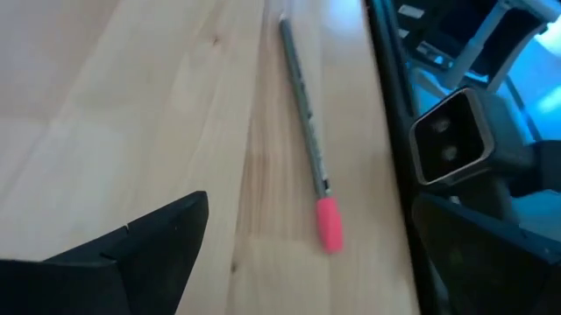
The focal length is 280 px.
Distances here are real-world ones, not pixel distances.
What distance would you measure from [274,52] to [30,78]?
0.463 feet

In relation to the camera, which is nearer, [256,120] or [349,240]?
[349,240]

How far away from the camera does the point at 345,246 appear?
14.7 centimetres

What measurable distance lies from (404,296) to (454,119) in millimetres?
96

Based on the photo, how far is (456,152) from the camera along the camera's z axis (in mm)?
144

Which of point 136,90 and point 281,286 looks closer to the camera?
point 281,286

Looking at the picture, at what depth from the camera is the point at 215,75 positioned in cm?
17.8

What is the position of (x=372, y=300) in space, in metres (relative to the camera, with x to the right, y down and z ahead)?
(0.043, 0.069, 0.138)

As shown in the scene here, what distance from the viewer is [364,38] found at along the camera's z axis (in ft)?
0.811

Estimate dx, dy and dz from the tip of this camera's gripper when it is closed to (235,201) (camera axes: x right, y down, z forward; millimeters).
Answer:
(-34, 2, 32)

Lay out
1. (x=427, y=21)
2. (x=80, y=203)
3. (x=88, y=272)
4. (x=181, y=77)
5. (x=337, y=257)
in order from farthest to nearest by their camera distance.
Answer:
(x=427, y=21) → (x=181, y=77) → (x=337, y=257) → (x=80, y=203) → (x=88, y=272)

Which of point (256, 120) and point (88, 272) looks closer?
point (88, 272)

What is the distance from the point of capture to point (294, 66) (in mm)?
194

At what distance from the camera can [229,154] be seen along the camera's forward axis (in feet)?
0.504

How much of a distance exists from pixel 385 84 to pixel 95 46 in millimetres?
202

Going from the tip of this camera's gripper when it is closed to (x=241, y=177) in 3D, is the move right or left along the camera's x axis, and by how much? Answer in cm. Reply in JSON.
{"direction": "left", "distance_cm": 3.2}

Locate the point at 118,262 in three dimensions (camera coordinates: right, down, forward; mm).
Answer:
(-35, 21, 59)

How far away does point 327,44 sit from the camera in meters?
0.226

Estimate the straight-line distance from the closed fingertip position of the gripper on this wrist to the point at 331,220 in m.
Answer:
0.037

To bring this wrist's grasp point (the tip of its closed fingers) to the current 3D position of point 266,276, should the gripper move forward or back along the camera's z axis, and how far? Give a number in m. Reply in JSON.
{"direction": "forward", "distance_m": 0.019}

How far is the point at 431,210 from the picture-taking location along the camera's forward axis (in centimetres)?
9.3

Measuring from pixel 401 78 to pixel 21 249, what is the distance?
0.252 m

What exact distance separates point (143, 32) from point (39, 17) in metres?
0.054

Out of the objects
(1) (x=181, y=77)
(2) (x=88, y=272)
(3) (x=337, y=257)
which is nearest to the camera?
(2) (x=88, y=272)

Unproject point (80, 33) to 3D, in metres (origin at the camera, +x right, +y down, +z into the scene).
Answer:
(-0.119, -0.074, 0.164)

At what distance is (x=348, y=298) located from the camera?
13.5cm

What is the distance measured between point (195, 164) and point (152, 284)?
80mm
